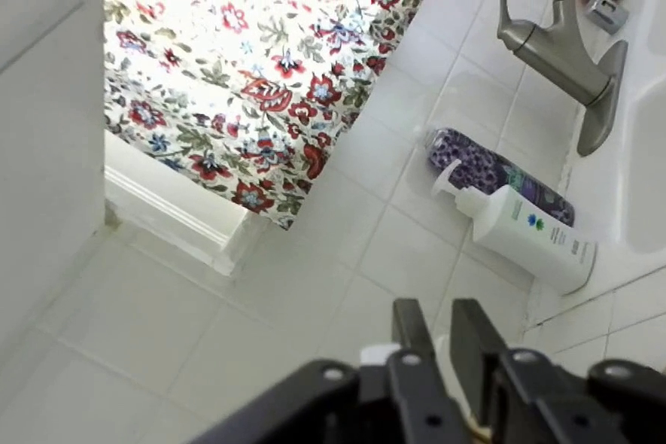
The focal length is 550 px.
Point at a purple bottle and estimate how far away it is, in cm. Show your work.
Pixel: (493, 169)
Opposite edges: (427, 143), (571, 224)
Span in pixels = sqrt((571 - 427)^2 + (224 - 143)^2) = 165 px
Physical span: about 22.1 cm
Distance from the camera = focal length * physical span / span in pixels = 550 * 22.1 / 165 = 73.7 cm
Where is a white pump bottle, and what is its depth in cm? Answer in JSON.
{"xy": [534, 233], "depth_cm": 62.8}
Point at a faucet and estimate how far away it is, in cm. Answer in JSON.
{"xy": [561, 60], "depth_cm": 85.6}
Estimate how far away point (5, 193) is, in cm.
32.5
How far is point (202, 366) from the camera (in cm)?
52.8
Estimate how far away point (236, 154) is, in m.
0.595
